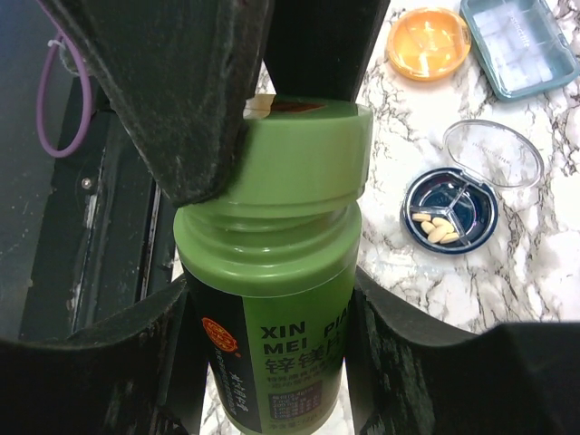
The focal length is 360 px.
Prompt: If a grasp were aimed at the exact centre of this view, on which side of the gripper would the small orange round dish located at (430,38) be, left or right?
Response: Right

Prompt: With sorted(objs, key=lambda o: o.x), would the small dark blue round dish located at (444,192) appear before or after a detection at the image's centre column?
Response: After

